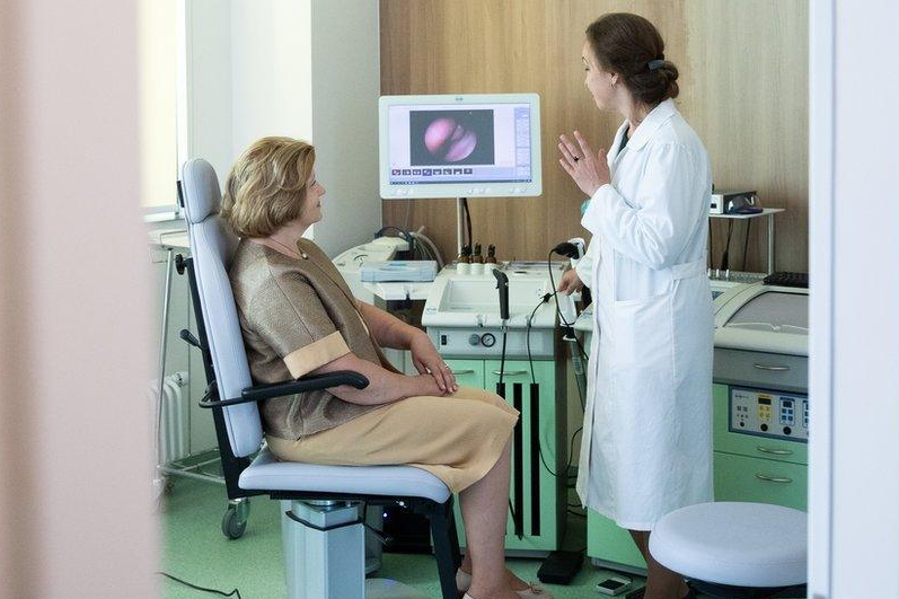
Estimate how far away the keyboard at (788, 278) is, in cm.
341.0
